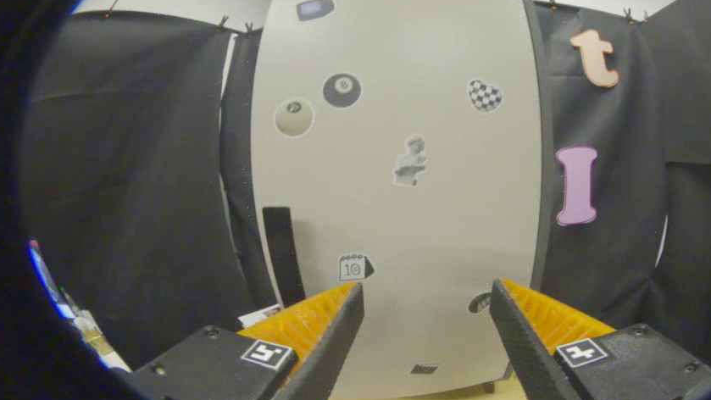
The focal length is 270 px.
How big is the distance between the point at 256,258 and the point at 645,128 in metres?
1.657

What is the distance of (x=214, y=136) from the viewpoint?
3.268ft

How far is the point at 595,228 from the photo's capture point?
0.665m

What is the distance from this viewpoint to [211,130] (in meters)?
0.978

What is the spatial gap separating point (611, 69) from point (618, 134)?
288mm

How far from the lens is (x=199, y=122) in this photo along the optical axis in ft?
3.034

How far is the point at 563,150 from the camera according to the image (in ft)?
2.212

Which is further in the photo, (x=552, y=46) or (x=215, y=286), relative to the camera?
(x=215, y=286)

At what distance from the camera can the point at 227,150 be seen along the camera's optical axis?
1053 millimetres

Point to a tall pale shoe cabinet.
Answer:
(394, 209)

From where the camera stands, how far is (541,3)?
0.566 m

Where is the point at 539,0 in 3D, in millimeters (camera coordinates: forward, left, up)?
(558, -627, 860)

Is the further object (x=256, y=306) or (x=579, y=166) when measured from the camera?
(x=256, y=306)

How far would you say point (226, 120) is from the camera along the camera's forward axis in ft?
3.387

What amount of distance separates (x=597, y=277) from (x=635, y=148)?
577 millimetres

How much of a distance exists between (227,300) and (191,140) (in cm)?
77.3

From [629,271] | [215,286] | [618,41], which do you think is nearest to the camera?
[618,41]

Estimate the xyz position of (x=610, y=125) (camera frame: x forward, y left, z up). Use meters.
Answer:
(0.572, -0.830, 0.275)

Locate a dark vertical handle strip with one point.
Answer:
[281,255]
